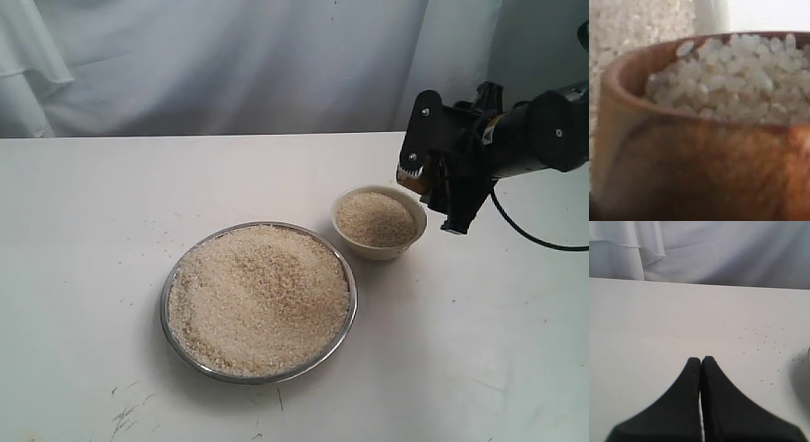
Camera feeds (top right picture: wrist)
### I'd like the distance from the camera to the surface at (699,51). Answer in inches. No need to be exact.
5 in

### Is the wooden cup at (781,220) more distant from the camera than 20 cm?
nope

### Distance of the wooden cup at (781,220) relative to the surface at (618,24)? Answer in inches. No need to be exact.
5 in

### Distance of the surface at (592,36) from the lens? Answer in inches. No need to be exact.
7 in

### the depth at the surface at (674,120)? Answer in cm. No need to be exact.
8 cm

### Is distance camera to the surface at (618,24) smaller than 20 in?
yep

